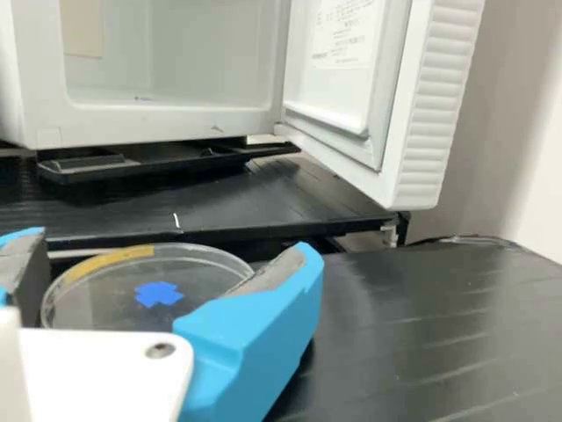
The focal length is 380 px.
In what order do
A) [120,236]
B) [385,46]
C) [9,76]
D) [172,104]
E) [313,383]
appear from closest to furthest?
[313,383] < [385,46] < [120,236] < [9,76] < [172,104]

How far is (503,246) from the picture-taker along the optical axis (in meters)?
0.263

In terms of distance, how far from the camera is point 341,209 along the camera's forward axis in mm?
345

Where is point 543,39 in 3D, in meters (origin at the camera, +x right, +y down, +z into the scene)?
(0.176, -0.117, 0.263)

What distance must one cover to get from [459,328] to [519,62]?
0.701 ft

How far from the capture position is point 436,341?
16.2 centimetres

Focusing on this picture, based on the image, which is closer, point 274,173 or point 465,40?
point 465,40

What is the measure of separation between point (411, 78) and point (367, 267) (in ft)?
0.372

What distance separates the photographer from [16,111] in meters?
0.303

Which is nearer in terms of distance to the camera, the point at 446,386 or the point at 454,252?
the point at 446,386

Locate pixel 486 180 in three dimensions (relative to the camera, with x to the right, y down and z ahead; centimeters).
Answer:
(16.2, -2.4, 31.0)

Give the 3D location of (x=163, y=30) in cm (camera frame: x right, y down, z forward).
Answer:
(-19.4, -29.1, 62.3)

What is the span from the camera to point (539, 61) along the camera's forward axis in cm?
26.7

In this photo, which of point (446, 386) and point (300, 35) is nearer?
point (446, 386)

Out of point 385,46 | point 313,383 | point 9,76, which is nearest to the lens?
point 313,383

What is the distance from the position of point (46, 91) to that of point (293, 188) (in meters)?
0.232

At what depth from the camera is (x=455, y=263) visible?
9.19 inches

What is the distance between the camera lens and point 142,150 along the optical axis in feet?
1.353

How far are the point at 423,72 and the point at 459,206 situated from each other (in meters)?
0.157

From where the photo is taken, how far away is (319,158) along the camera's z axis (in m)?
0.378

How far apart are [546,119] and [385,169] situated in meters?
0.117

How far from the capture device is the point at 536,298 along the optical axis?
0.202 m

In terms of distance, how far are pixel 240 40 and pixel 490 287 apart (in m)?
0.460
